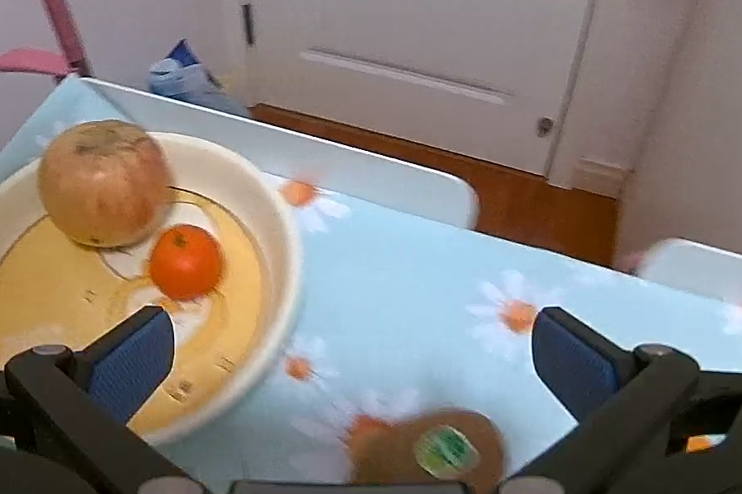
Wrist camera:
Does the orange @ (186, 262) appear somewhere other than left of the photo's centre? no
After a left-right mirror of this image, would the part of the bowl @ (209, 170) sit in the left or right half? right
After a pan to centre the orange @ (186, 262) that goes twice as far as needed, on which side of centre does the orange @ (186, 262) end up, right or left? right
